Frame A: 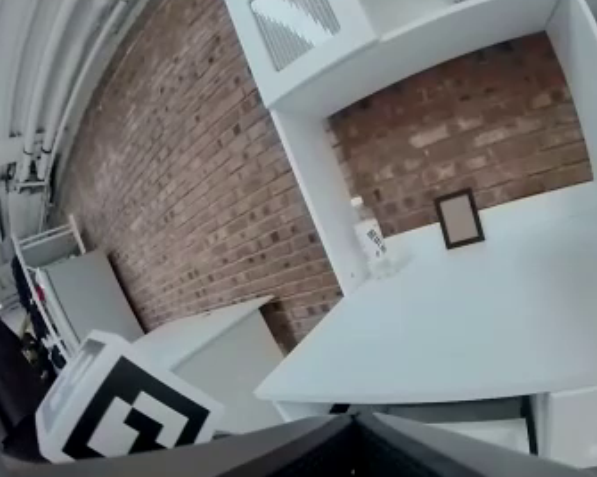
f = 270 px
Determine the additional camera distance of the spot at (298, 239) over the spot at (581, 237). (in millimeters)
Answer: Depth-wise, the spot at (298, 239) exceeds the spot at (581, 237) by 742 millimetres.
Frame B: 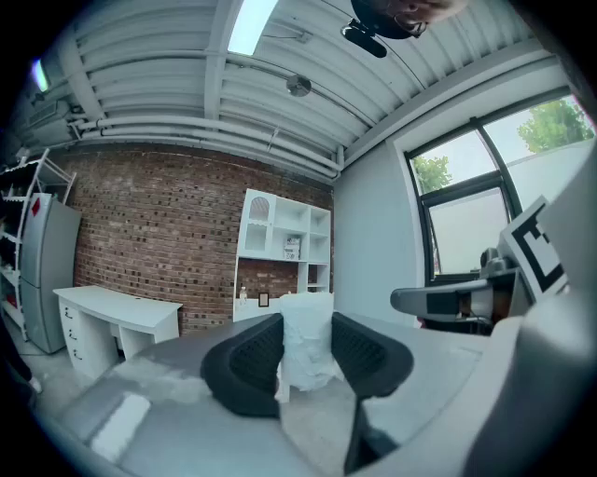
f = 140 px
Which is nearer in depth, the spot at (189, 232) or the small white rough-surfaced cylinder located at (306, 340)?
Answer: From the camera's viewpoint, the closer of the spot at (189, 232) and the small white rough-surfaced cylinder located at (306, 340) is the small white rough-surfaced cylinder located at (306, 340).
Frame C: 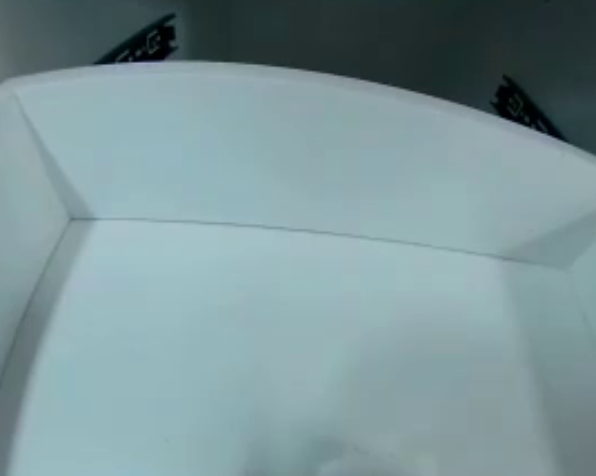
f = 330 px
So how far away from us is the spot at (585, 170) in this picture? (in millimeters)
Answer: Relative to the camera, the spot at (585, 170) sits at a depth of 138 millimetres.
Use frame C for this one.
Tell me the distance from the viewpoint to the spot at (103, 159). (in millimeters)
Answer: The distance between the lens and the spot at (103, 159) is 162 millimetres.
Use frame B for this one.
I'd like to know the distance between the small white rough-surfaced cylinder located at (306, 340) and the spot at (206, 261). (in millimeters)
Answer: The estimated distance from the spot at (206, 261) to the small white rough-surfaced cylinder located at (306, 340) is 1571 millimetres.
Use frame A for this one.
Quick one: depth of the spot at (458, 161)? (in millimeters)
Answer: The spot at (458, 161) sits 713 millimetres from the camera.
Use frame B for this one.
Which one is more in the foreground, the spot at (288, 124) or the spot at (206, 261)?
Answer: Checking the spot at (288, 124) against the spot at (206, 261), the one with less depth is the spot at (206, 261).
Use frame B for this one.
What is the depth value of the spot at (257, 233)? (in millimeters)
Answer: Seen from the camera, the spot at (257, 233) lies at a depth of 1279 millimetres.
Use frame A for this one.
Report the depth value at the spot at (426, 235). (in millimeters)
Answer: Along the camera's viewing axis, the spot at (426, 235) is 741 millimetres out.
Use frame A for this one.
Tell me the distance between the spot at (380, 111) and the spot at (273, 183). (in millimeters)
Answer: A straight line from the spot at (380, 111) to the spot at (273, 183) would be 497 millimetres long.
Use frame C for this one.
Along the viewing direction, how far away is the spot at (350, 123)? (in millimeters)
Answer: The depth at the spot at (350, 123) is 144 millimetres.
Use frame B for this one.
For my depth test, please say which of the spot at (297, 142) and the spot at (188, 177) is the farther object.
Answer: Of the spot at (297, 142) and the spot at (188, 177), the camera is farther from the spot at (297, 142).
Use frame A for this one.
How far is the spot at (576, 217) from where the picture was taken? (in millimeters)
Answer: The depth of the spot at (576, 217) is 472 millimetres.
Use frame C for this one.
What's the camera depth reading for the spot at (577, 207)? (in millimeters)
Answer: Relative to the camera, the spot at (577, 207) sits at a depth of 152 millimetres.
